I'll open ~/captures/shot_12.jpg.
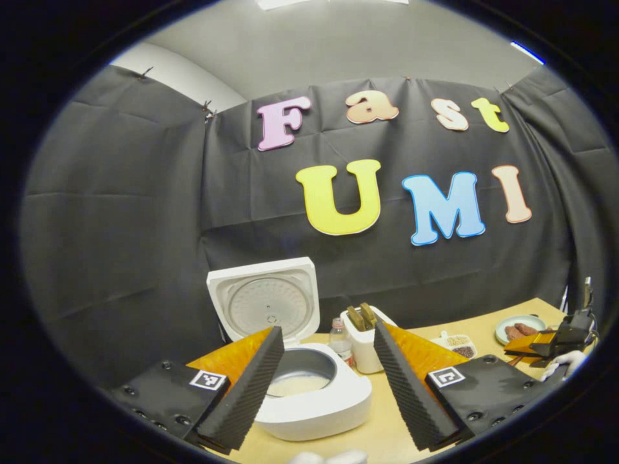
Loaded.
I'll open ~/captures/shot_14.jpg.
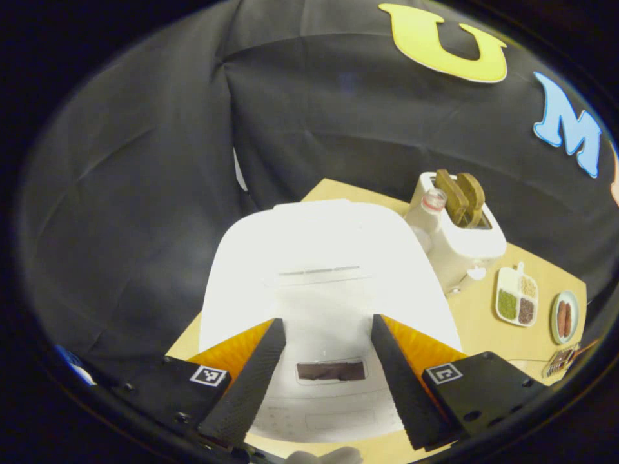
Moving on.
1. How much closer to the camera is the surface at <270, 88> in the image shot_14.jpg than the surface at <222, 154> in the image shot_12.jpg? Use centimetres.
49.6
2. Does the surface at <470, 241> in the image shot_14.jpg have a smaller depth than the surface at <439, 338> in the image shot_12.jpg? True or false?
True.
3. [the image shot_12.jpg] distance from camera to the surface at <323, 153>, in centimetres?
88.8
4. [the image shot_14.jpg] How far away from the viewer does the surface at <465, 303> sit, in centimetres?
36.5
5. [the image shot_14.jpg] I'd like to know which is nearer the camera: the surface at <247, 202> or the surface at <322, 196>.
surface at <322, 196>
